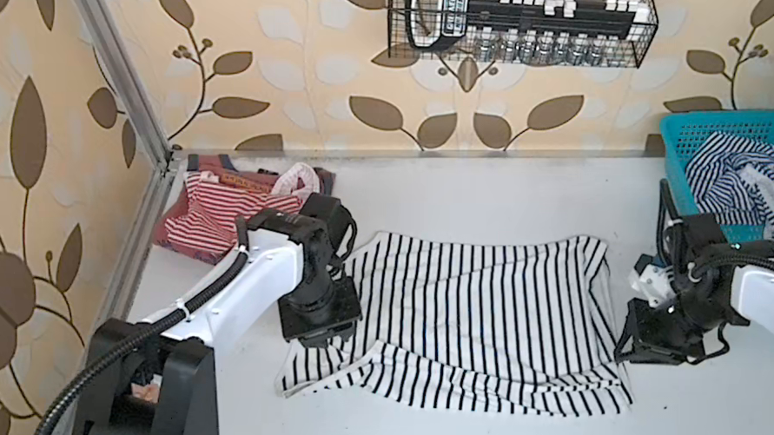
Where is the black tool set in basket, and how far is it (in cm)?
(611, 27), 84.8 cm
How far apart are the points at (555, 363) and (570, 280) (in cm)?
14.6
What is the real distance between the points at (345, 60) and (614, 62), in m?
0.46
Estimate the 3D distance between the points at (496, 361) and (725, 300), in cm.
38.0
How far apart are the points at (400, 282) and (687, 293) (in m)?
0.46
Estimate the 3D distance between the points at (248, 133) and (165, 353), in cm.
79.6
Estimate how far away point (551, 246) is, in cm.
107.6
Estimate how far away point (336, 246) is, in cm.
76.8
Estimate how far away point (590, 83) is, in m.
1.14
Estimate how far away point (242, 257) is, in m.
0.59
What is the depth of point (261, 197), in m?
1.13
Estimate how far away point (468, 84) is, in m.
1.14
